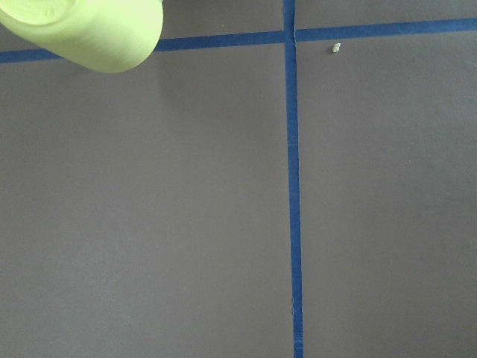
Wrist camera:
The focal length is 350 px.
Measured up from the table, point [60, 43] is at 0.15m.
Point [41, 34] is 0.15m above the table.
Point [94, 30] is 0.15m above the table.
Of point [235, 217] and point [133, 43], point [133, 43] is higher.
